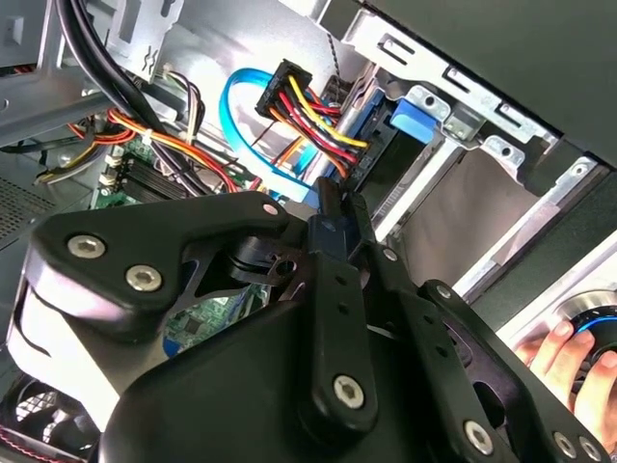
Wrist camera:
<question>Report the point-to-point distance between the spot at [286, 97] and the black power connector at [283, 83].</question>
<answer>0.6 cm</answer>
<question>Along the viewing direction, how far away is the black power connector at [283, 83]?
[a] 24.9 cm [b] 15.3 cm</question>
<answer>b</answer>
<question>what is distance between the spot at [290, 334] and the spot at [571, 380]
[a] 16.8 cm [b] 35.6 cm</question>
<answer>b</answer>
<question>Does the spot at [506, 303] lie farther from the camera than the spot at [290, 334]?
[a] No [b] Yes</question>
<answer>b</answer>
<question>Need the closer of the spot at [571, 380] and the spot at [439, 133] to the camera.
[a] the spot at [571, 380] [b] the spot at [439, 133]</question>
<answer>b</answer>
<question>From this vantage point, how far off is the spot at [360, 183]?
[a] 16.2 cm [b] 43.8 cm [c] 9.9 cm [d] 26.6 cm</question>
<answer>a</answer>
